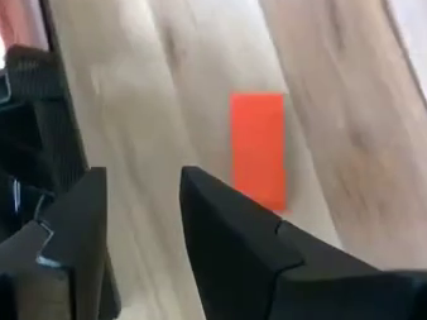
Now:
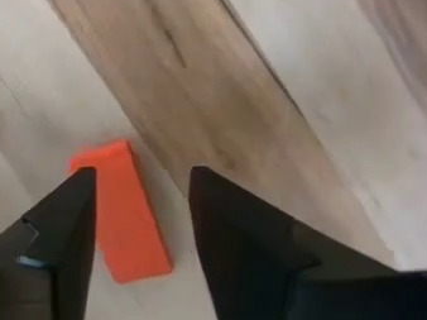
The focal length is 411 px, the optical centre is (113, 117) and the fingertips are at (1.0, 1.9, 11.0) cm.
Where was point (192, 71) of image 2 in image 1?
[347, 57]
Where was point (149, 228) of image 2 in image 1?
[276, 167]
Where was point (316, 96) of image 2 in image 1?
out of view
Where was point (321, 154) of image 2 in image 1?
out of view
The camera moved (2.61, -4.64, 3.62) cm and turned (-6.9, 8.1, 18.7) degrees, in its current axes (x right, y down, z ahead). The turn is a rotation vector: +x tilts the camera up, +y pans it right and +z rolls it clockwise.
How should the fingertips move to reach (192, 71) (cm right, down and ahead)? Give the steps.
In image 1: (347, 57)
Lens distortion: small
Without the rotation = (347, 57) rotated by (6.9, -8.1, -18.7) degrees = (245, -50)
Disparity in y = -50 - 71 = -121 px
Pixels from centre = -50 - 117 = -167 px
Depth = (focal length × move down - pixels from centre × move ahead) / disparity = (411 × (-4.64) - (-167) × 3.62) / (-121) = (-1907.04 - (-604.54)) / (-121) = -1302.5 / (-121) = 10.8 cm
Right of the camera = (x - centre x) × depth / focal length = (192 - 113) × 10.8 / 411 = 2.1 cm
Down from the camera = (y - centre y) × depth / focal length = (71 - 117) × 10.8 / 411 = -1.2 cm
From the fingertips = (right, down, depth) - fingertips = (2.1, -1.2, 10.8) - (1.0, 1.9, 11.0) = (1.1, -3.1, -0.2) cm
Between the fingers? no
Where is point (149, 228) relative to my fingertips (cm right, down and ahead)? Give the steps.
In image 1: (276, 167)
Lens distortion: small
Without the rotation = (276, 167) rotated by (6.9, -8.1, -18.7) degrees = (212, 74)
Disparity in y = 74 - 228 = -154 px
Pixels from centre = 74 - 117 = -43 px
Depth = (focal length × move down - pixels from centre × move ahead) / disparity = (411 × (-4.64) - (-43) × 3.62) / (-154) = (-1907.04 - (-155.66)) / (-154) = -1751.38 / (-154) = 11.4 cm
Right of the camera = (x - centre x) × depth / focal length = (149 - 113) × 11.4 / 411 = 1.0 cm
Down from the camera = (y - centre y) × depth / focal length = (228 - 117) × 11.4 / 411 = 3.1 cm
From the fingertips = (right, down, depth) - fingertips = (1.0, 3.1, 11.4) - (1.0, 1.9, 11.0) = (0.0, 1.2, 0.4) cm
Between the fingers? maybe
